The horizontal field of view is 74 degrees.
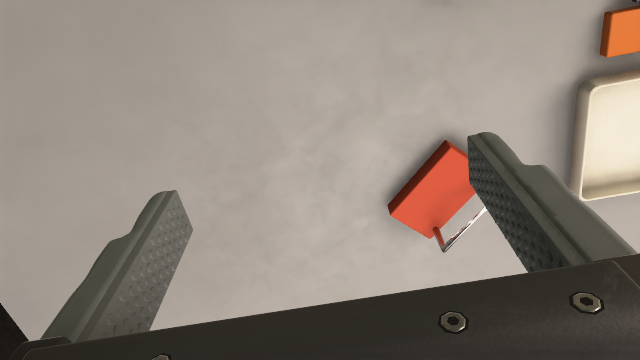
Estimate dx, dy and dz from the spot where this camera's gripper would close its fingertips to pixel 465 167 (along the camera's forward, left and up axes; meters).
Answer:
(0.278, -0.150, 0.015)

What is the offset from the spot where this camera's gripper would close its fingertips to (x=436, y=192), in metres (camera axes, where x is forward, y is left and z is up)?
(0.292, -0.124, -0.011)

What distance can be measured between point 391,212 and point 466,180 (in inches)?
3.39

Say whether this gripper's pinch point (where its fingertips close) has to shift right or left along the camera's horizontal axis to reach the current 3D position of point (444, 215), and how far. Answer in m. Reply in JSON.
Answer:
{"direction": "right", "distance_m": 0.137}

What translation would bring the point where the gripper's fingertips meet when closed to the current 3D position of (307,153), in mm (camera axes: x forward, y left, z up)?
(293, 14, 31)

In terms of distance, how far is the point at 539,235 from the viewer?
0.10 m

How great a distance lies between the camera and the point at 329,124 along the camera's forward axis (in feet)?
1.45

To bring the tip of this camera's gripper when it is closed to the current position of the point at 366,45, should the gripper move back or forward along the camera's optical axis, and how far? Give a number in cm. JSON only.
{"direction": "forward", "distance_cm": 24.0}

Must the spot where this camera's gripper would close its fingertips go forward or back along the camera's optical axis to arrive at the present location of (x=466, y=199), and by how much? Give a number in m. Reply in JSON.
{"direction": "forward", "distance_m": 0.296}

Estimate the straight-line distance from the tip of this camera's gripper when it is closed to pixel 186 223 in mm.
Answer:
56

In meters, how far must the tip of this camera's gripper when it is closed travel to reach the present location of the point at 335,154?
0.30

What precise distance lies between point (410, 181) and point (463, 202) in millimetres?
61

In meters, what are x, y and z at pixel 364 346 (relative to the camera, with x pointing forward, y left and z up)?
(0.068, -0.007, -0.027)

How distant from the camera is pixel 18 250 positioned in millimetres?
518

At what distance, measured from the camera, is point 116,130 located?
444 millimetres

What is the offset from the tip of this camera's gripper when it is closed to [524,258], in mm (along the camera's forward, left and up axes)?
(-48, -55, -19)

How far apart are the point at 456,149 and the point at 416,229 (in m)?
0.10

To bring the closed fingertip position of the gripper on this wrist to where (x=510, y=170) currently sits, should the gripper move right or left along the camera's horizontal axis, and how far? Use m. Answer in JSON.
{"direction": "right", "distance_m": 0.056}

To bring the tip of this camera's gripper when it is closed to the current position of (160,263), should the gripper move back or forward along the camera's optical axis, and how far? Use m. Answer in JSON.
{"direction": "back", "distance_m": 0.023}

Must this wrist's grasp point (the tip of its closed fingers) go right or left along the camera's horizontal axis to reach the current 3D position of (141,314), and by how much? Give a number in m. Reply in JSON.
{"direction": "left", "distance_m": 0.053}
